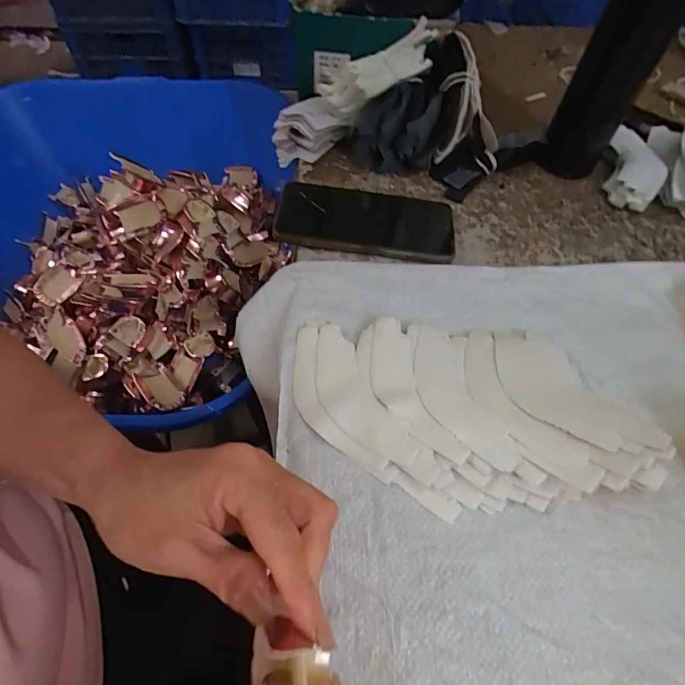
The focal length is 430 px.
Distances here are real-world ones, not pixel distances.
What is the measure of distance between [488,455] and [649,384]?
0.17 m

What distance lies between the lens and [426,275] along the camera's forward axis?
37.4 centimetres

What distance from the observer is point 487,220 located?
0.43 m

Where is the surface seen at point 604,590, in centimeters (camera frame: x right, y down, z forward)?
(15.1, 14.3, 24.9)

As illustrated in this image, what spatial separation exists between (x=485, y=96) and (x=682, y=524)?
1.726 feet

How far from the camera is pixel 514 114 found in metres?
0.60

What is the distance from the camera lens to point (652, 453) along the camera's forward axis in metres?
0.25

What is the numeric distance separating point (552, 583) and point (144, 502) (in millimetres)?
228

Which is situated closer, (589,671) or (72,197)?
(589,671)

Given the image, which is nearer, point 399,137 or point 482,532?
point 482,532

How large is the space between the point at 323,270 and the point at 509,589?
260 mm

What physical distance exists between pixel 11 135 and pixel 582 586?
92.0 cm

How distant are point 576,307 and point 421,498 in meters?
0.22

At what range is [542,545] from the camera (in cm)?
26.1

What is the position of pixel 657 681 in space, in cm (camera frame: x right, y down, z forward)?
(16.5, 17.8, 22.6)

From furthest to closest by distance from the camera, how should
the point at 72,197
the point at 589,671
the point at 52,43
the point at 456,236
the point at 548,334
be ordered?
1. the point at 52,43
2. the point at 72,197
3. the point at 456,236
4. the point at 548,334
5. the point at 589,671

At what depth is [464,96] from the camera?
447 millimetres

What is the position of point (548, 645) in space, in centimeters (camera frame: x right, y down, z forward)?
(11.1, 16.4, 23.3)

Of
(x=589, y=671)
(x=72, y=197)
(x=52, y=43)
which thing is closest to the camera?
(x=589, y=671)

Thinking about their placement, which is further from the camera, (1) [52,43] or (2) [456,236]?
(1) [52,43]

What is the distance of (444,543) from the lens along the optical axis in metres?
0.26

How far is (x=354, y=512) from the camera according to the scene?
10.34 inches

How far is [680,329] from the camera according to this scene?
36.5cm
